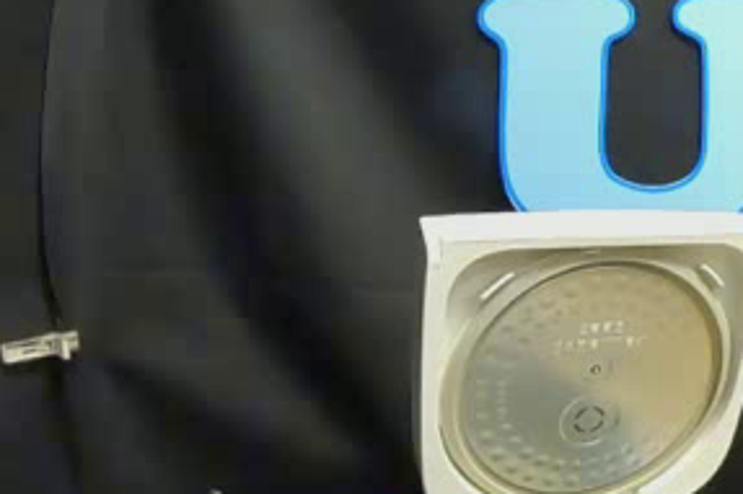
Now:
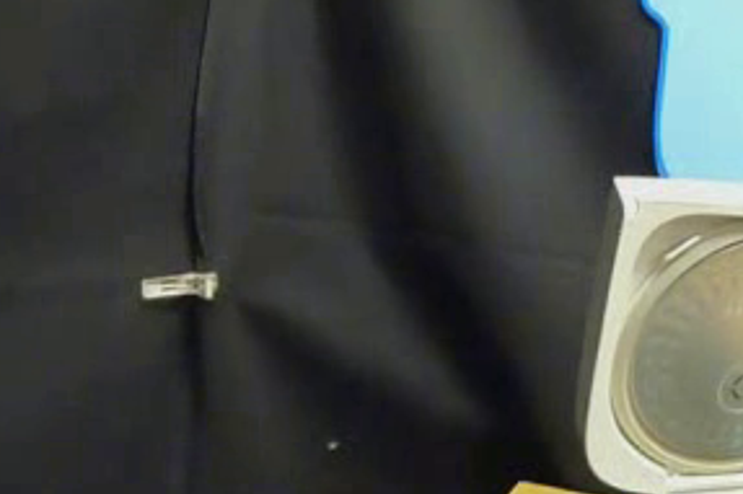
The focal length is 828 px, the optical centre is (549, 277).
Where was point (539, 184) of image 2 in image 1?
[388, 218]
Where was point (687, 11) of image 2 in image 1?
[525, 28]
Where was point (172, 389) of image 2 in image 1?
[45, 451]
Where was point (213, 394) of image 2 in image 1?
[87, 453]
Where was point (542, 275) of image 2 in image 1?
[398, 311]
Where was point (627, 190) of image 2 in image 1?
[432, 232]
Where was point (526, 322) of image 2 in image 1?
[387, 359]
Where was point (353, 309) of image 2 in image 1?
[216, 355]
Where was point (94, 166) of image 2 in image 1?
out of view
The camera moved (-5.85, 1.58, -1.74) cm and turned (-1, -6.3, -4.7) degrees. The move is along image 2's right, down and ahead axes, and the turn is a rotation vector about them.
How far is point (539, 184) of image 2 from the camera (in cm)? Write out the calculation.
Match in image 1: (388, 218)
Lens distortion: too large to triangulate
Estimated depth: about 89.8 cm
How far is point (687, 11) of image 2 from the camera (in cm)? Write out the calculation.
Match in image 1: (525, 28)
Lens distortion: too large to triangulate
Estimated depth: about 84.6 cm
